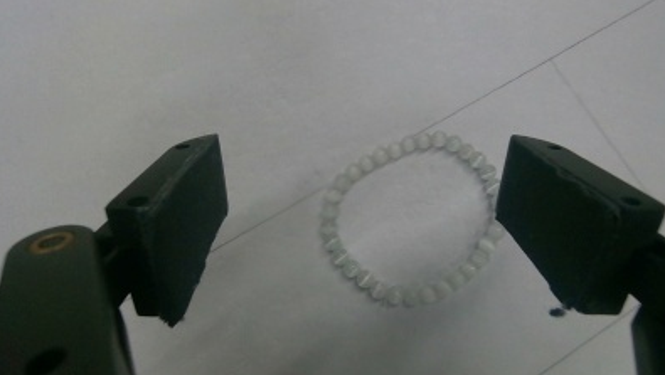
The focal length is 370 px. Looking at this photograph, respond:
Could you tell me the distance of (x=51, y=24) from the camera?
0.143 meters

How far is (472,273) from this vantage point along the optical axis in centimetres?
12.7

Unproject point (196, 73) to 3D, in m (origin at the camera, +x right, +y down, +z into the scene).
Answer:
(-0.052, -0.044, 0.140)

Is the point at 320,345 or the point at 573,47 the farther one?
the point at 573,47

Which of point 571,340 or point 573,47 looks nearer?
point 571,340

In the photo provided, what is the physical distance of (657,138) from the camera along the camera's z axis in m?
0.138

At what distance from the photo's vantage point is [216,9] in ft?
0.476

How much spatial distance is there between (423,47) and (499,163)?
54 millimetres

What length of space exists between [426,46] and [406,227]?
72mm

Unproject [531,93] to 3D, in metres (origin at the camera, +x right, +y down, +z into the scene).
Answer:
(0.077, -0.037, 0.140)

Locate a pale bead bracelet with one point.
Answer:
(408, 216)

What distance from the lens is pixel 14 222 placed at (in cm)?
12.9

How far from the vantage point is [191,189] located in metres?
0.084

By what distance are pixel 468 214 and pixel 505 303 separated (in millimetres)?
34

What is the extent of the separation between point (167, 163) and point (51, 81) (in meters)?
0.093

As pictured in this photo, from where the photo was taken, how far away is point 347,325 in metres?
0.124

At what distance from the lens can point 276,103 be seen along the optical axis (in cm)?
13.8
